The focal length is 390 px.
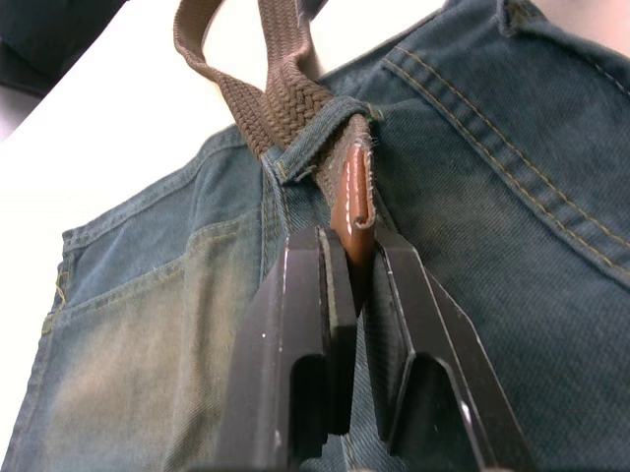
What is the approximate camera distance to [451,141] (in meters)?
0.141

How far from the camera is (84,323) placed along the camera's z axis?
0.838 ft

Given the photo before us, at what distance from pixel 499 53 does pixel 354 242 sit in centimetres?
11.5

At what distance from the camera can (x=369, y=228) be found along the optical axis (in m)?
0.075

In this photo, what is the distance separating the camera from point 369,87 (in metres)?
0.173

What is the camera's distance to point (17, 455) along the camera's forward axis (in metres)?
0.233

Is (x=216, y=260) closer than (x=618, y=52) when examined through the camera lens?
No

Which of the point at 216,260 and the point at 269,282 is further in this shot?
the point at 216,260

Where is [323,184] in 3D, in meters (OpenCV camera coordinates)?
(0.004, -0.019, 0.147)

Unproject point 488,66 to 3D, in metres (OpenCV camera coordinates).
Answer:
(0.066, -0.063, 0.142)

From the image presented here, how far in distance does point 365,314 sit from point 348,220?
2.0cm

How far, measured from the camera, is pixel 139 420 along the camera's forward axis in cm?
18.6

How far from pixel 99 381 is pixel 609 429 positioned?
23.4 cm

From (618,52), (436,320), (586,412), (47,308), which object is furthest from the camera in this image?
(47,308)

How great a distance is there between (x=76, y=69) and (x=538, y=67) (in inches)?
27.24

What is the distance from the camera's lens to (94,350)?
23.5 centimetres

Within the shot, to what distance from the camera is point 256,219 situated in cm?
19.3

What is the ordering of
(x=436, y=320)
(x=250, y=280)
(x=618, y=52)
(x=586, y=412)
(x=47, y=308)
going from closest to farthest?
(x=436, y=320) < (x=586, y=412) < (x=618, y=52) < (x=250, y=280) < (x=47, y=308)

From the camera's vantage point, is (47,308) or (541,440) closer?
(541,440)

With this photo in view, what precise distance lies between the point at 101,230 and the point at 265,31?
0.624ft

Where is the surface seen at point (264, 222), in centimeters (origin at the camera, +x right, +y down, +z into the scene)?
(-2.3, -0.6, 18.6)

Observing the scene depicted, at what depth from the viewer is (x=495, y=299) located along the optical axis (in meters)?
0.113
